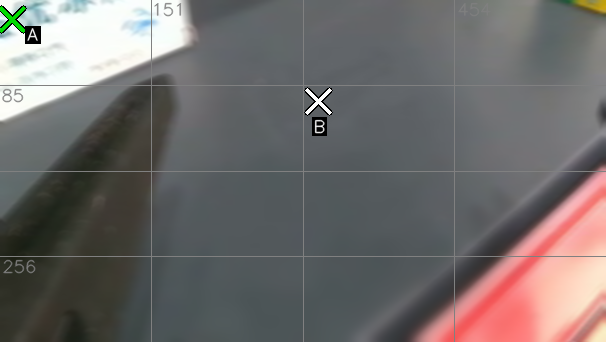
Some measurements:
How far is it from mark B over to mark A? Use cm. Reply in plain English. Taking depth into account, mark B and mark A are 11.7 cm apart.
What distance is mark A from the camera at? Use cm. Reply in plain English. The estimated depth of mark A from the camera is 20.4 cm.
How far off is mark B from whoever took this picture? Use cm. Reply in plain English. By my estimate, mark B is 22.9 cm from the camera.
